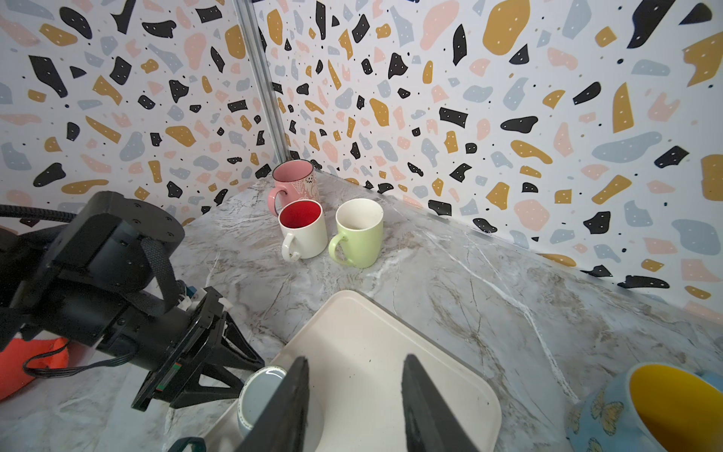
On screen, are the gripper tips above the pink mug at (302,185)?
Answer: No.
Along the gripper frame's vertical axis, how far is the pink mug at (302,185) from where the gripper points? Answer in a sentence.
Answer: Move 2.9 inches down.
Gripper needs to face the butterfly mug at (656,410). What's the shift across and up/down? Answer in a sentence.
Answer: Shift it 11.7 inches right and 7.0 inches down.
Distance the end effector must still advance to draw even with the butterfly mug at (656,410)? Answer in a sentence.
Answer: It's 3.5 inches.
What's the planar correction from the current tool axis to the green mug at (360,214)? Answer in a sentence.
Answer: Shift 0.1 inches right and 4.1 inches down.
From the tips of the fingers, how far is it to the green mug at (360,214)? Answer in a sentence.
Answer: I estimate 15.0 inches.
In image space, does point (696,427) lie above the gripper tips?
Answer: No.
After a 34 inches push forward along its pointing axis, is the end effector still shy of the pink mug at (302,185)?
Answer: no
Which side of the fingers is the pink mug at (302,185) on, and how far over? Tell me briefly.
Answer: For the pink mug at (302,185): 4.4 inches left.
